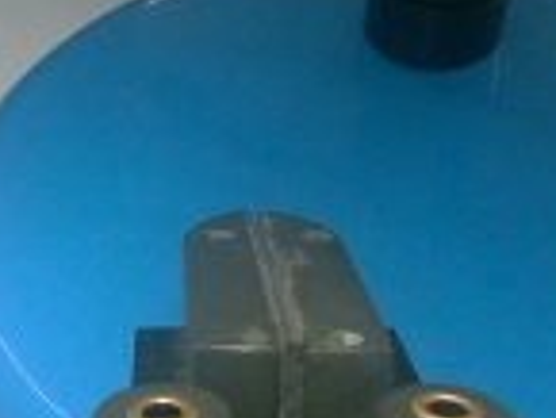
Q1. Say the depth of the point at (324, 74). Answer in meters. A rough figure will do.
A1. 0.15 meters

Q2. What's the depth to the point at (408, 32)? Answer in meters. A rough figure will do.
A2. 0.15 meters

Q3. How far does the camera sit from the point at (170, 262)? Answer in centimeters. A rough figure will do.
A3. 12 centimeters

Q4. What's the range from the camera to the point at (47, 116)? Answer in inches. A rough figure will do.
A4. 6 inches

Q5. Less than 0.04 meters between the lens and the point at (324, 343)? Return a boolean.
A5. false

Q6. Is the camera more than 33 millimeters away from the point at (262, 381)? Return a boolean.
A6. true

